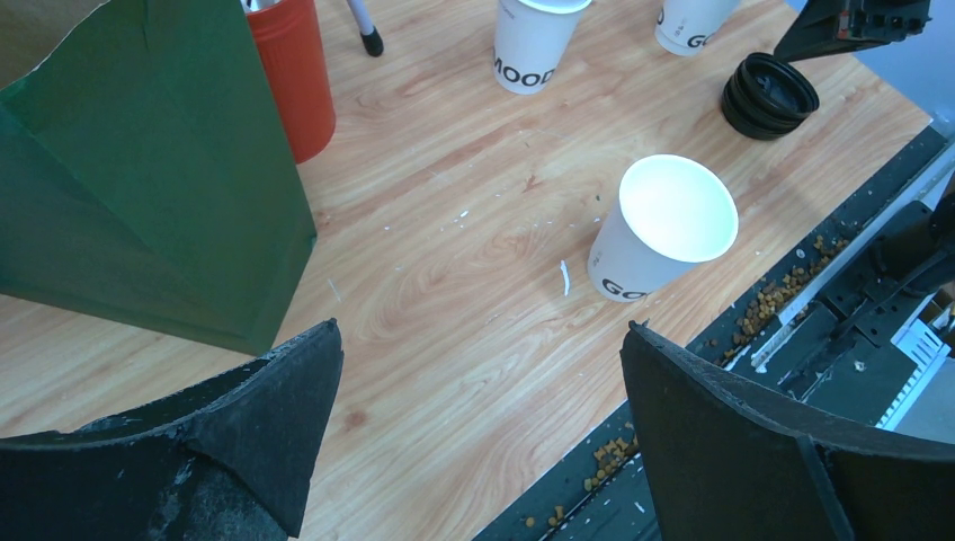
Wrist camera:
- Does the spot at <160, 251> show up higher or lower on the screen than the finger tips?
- In the photo, the spot at <160, 251> appears higher than the finger tips.
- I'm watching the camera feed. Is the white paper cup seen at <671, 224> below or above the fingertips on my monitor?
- The white paper cup seen at <671, 224> appears above the fingertips in the picture.
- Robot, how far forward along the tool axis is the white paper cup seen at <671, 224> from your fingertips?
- Close to 16.6 centimetres.
